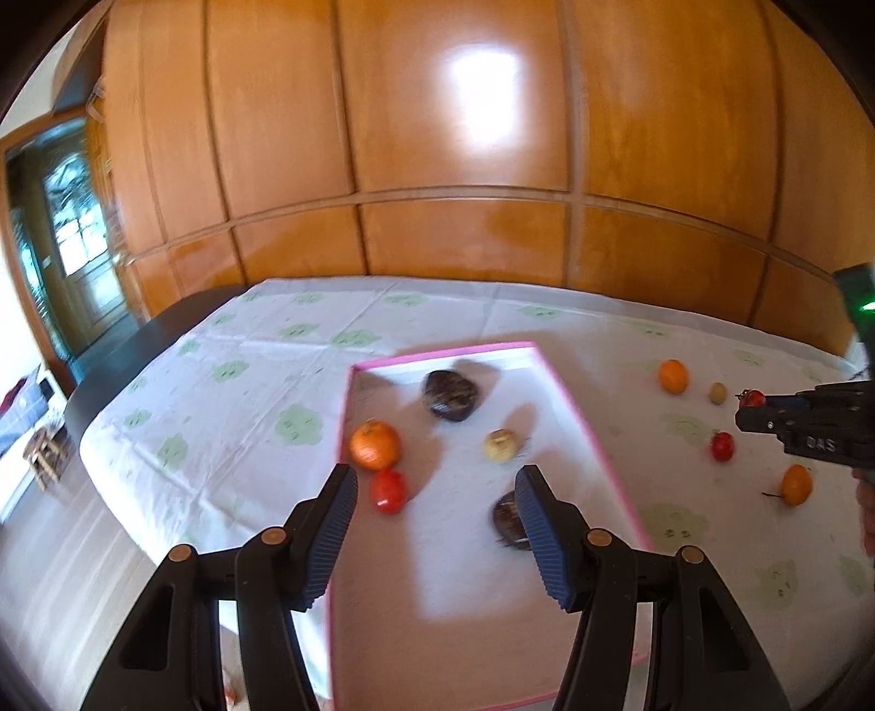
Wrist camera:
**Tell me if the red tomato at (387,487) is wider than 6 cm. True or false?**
False

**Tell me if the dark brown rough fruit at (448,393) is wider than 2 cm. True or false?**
True

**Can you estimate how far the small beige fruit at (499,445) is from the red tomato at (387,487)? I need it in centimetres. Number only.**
8.8

